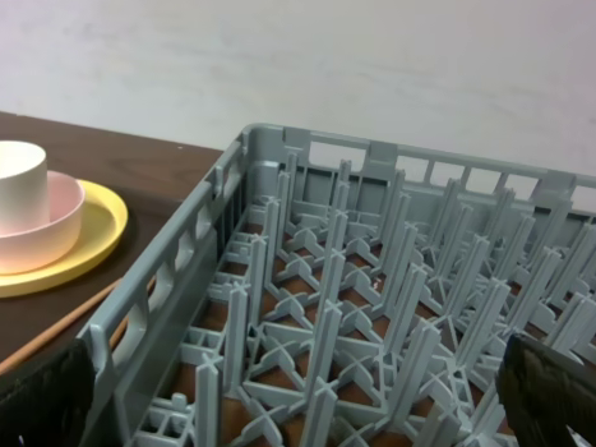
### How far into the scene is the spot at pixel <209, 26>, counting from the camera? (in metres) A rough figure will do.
0.54 metres.

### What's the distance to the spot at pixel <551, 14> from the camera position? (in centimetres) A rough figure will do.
47 centimetres.

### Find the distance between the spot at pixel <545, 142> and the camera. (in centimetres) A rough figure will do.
54 centimetres.

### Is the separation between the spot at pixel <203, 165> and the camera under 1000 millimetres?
Yes.

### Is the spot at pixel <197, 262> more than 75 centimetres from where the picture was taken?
No.

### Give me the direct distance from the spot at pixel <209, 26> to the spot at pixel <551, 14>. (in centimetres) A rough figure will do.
41 centimetres.

